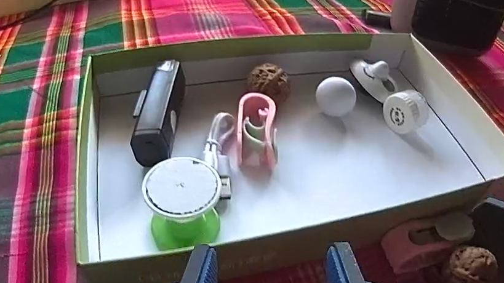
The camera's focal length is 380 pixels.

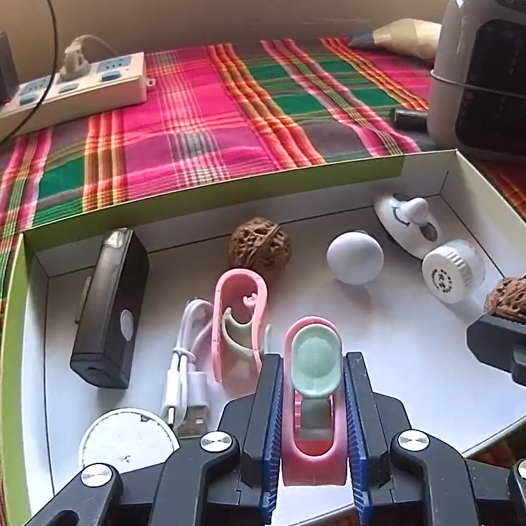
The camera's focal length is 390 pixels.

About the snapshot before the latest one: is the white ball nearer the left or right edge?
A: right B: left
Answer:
A
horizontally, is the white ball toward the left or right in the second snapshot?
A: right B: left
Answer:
A
